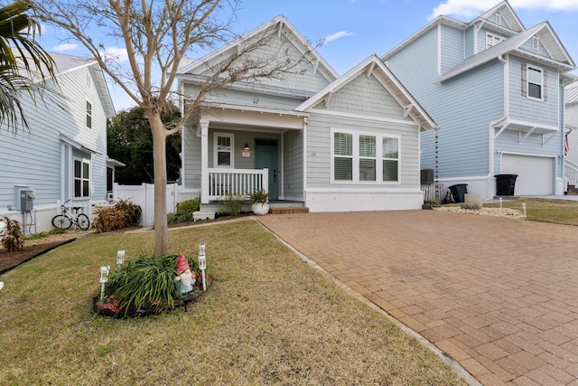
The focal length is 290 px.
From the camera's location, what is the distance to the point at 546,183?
15570 millimetres

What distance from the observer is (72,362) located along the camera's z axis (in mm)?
2211

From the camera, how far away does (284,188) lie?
11.8 metres

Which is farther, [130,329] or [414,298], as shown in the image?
[414,298]

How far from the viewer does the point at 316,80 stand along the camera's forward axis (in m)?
13.1

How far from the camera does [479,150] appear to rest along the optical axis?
1416cm

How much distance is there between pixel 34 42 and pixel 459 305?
5.58 meters

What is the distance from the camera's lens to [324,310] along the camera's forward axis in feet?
9.67

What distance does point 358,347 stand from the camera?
7.72ft

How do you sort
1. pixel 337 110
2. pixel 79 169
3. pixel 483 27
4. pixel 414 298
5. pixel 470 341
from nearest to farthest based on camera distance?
pixel 470 341, pixel 414 298, pixel 337 110, pixel 79 169, pixel 483 27

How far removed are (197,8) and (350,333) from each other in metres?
4.31

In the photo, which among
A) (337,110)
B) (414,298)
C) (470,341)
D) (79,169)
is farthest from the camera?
(79,169)

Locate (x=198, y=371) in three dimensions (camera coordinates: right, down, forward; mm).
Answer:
(-665, 1303, 2094)

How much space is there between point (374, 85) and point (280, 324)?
10.4 meters

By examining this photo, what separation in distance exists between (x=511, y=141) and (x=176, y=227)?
52.6 ft

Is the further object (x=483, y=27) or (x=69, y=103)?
(x=483, y=27)

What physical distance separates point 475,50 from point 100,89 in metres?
20.8

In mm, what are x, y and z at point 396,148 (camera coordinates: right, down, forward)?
(4227, -1748, 11289)

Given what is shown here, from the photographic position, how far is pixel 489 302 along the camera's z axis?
10.3 feet

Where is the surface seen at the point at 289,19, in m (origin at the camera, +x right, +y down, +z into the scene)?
(0.02, -7.29, 12.02)

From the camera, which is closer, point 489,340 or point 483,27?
point 489,340

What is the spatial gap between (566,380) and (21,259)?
7901 mm

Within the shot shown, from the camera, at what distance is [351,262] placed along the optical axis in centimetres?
446
